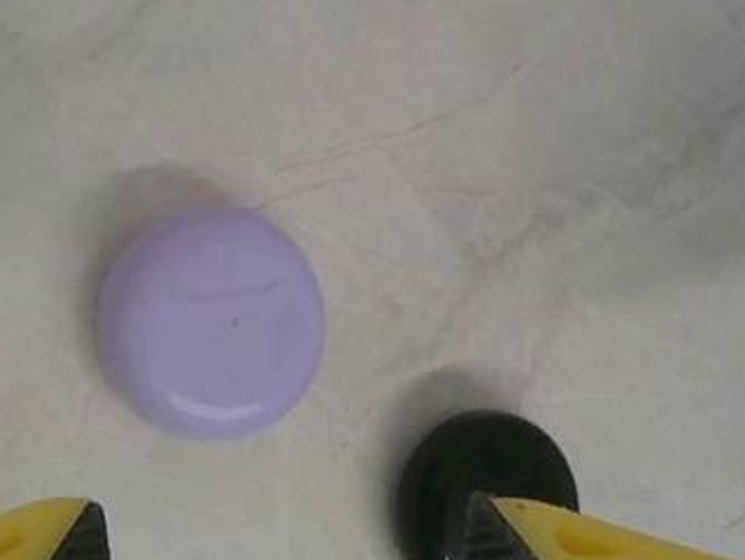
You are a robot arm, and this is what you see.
The real-world width of the lilac case at (213, 323) is close to 4.9 centimeters.
The distance separating the black case at (486, 462) and the lilac case at (213, 323) is roughly 7.7 centimeters.
